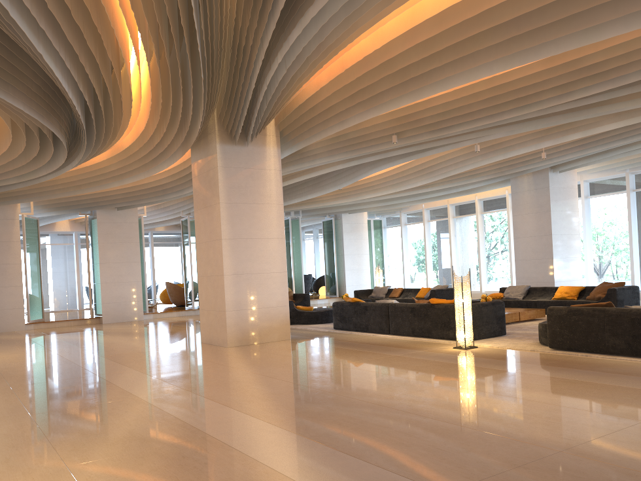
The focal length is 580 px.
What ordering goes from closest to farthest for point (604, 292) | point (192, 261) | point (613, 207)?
point (604, 292)
point (613, 207)
point (192, 261)

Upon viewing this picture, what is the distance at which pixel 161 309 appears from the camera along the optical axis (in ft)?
68.4

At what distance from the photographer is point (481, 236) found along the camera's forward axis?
20.4m

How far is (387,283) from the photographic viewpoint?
81.9ft

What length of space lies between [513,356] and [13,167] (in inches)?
414

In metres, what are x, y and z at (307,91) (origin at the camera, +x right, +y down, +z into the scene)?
(-0.19, -2.30, 9.15)

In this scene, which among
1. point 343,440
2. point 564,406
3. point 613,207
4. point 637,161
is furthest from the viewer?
point 613,207

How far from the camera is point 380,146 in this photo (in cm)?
1119

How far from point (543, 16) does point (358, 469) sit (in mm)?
5082

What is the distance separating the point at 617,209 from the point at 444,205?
6.84 metres

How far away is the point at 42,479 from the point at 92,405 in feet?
7.37

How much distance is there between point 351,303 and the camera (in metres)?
11.3

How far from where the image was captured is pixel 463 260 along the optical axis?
21.2 meters

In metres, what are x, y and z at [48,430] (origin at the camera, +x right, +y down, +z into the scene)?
(-2.28, 1.59, 4.87)

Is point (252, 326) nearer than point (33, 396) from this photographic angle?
No

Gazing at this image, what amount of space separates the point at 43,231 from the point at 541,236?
19.4 metres

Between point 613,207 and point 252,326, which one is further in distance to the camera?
point 613,207

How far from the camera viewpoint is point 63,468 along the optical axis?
380 centimetres

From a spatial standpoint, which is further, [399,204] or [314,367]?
[399,204]

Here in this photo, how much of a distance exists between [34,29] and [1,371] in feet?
17.3

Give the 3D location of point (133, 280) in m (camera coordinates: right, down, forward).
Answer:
(-5.96, 1.28, 18.65)

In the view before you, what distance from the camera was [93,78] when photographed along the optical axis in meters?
7.48

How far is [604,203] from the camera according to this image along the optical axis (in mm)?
16595
